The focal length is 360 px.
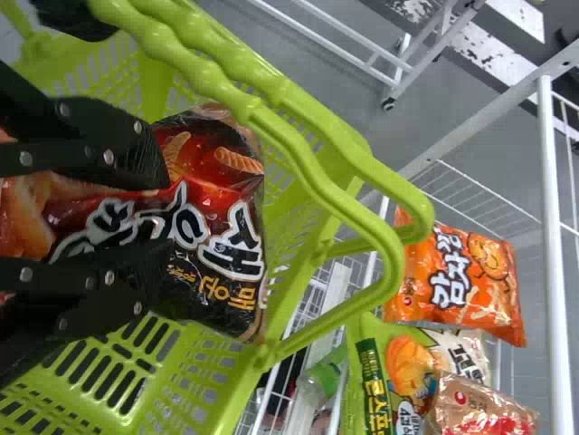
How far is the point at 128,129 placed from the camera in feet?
0.447

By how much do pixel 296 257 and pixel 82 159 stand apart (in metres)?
0.190

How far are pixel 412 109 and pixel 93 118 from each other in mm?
1973

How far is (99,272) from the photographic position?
119 millimetres

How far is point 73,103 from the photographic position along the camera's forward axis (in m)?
0.114

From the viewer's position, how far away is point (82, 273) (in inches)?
4.45

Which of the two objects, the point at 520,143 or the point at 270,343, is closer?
the point at 270,343

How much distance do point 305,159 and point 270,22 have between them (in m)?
1.899

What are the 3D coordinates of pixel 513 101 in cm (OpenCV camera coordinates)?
(25.5, -13.3, 41.0)

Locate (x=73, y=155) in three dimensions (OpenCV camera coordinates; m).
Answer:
(-0.071, -0.019, 0.114)

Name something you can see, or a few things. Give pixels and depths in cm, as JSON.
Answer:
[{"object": "green basket", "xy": [238, 368], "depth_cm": 23.0}]

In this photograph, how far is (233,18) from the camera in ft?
5.561

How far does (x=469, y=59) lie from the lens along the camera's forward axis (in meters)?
2.323

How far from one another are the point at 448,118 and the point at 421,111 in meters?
0.181

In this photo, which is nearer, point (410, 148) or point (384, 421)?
point (384, 421)

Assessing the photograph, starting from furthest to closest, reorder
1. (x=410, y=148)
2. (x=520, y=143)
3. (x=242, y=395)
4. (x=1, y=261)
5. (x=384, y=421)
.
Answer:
(x=520, y=143) > (x=410, y=148) > (x=384, y=421) > (x=242, y=395) > (x=1, y=261)

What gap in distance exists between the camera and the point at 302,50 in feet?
5.812

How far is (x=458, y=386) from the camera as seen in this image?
39.6 cm
